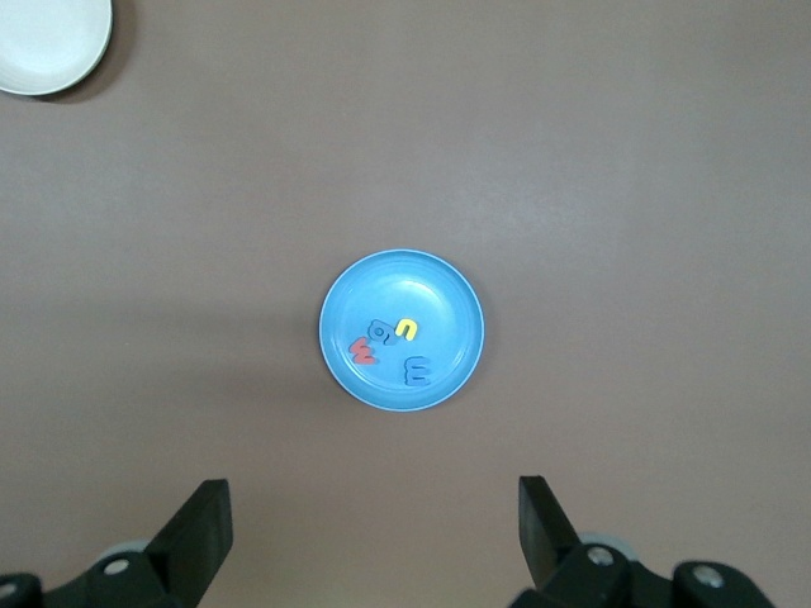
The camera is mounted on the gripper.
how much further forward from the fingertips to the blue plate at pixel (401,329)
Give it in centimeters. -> Looks like 44.4 centimeters.
